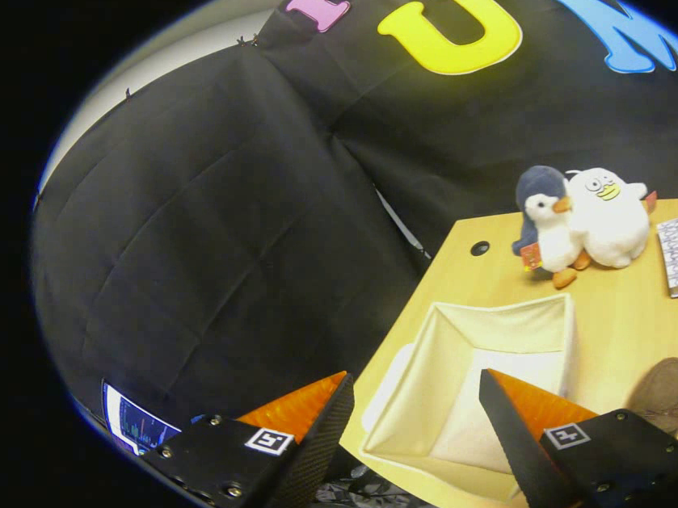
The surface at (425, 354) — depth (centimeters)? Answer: about 30.8 centimeters
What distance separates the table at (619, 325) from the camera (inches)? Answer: about 8.1 inches
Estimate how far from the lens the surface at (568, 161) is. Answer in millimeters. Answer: about 390 millimeters
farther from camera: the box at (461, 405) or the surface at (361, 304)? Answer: the surface at (361, 304)
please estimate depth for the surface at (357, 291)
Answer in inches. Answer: about 40.4 inches
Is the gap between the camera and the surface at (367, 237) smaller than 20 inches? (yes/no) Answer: no
